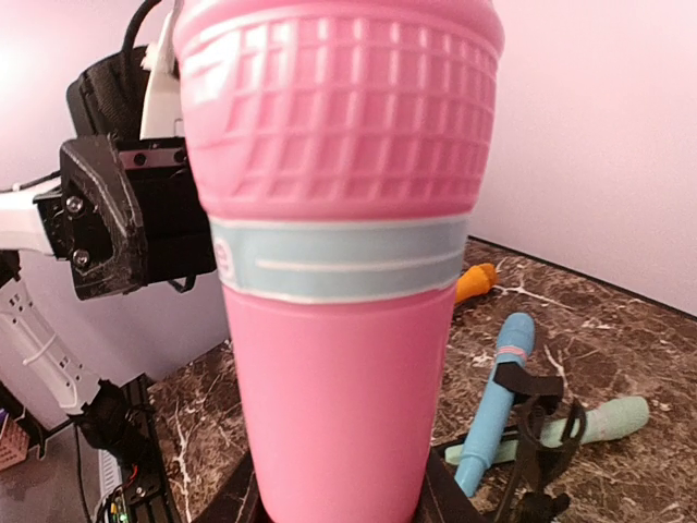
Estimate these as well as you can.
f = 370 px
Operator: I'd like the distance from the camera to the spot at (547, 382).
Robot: 33.1 cm
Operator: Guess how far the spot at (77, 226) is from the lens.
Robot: 12.1 cm
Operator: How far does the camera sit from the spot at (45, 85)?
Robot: 44.2 cm
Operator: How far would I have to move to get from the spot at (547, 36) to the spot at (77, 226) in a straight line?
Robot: 58.5 cm
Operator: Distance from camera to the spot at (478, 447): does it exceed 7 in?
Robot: yes
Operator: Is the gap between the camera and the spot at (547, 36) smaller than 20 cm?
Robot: no
